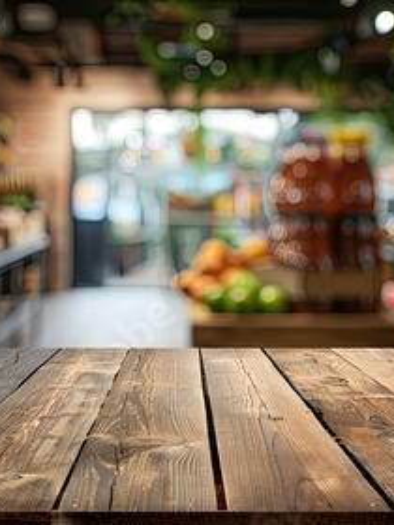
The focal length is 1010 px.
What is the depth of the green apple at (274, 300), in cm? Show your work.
Edges: (255, 300), (288, 300)
Physical size ~ 10.4 cm
Size in pixels = 288 - 255 = 33 px
Distance = focal length * physical size / size in pixels = 1010 * 10.4 / 33 = 318.3 cm
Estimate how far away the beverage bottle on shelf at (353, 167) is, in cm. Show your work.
Edges: (349, 130), (358, 215)
Physical size ~ 26.2 cm
Size in pixels = sqrt((358 - 349)**2 + (215 - 130)**2) = 85 px
Distance = focal length * physical size / size in pixels = 1010 * 26.2 / 85 = 311.3 cm
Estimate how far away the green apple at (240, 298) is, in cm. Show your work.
Edges: (221, 298), (255, 298)
Physical size ~ 10.6 cm
Size in pixels = 255 - 221 = 34 px
Distance = focal length * physical size / size in pixels = 1010 * 10.6 / 34 = 314.9 cm
